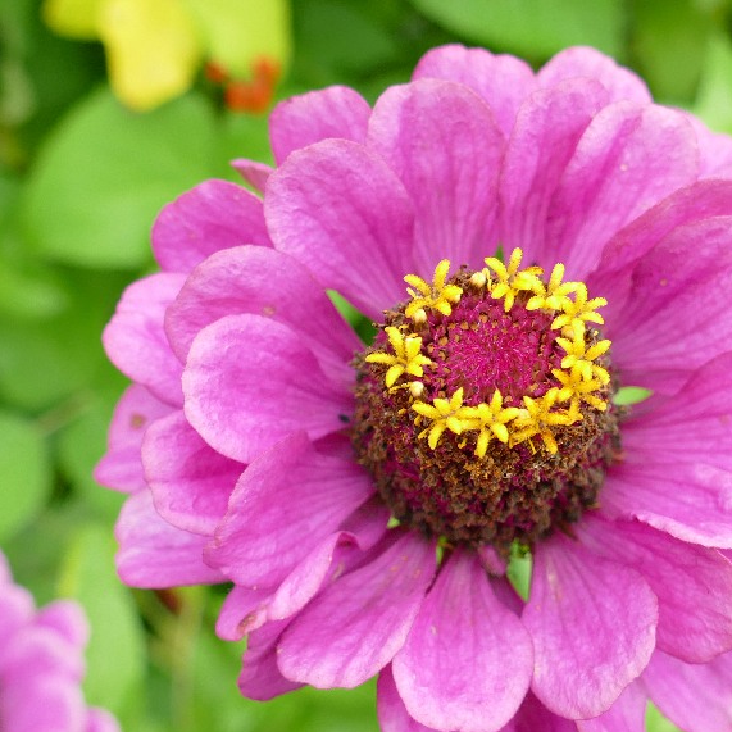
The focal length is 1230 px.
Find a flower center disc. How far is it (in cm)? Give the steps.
Location: (489, 403)
Opposite edges: (465, 545), (515, 249)
Size in pixels = √((515 − 465)² + (545 − 249)²) = 300 px
Physical size ≈ 3.0 cm
Depth = focal length × physical size ÷ size in pixels = 1230 × 3.0 ÷ 300 = 12.3 cm
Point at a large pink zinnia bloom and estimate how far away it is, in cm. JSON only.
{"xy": [498, 418], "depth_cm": 11.7}
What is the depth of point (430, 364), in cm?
11.9
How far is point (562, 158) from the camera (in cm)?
11.9
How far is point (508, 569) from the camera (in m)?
0.13
